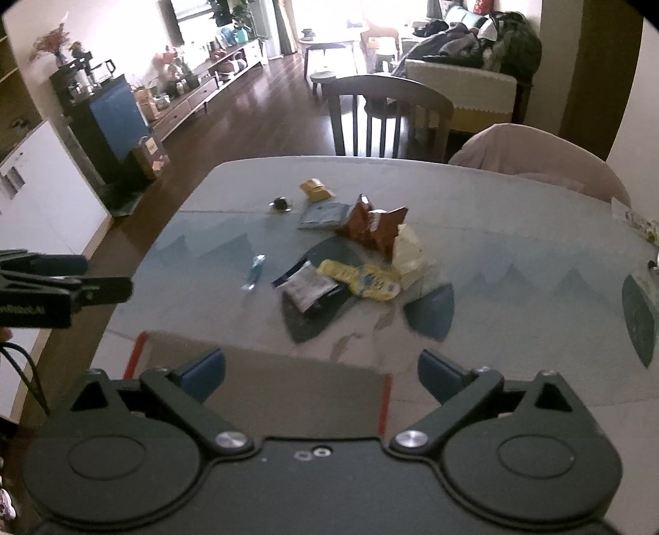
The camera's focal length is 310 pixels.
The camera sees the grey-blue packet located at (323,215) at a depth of 50cm.
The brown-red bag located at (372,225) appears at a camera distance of 44cm.
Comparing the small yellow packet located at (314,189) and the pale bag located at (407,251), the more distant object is the small yellow packet.
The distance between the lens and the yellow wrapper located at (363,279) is 43cm.
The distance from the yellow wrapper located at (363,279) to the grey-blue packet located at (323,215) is 14cm.
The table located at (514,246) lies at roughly 44cm from the camera.
